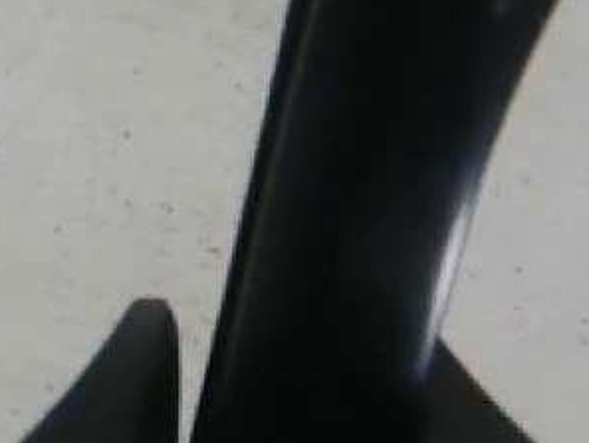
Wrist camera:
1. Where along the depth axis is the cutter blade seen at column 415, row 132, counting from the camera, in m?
0.079 m
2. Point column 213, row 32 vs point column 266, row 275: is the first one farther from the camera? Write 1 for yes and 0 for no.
1
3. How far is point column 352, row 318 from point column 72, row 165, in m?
0.084 m
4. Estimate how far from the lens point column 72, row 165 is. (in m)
0.156 m
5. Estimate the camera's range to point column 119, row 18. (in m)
0.147 m
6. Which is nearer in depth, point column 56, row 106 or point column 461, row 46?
Point column 461, row 46
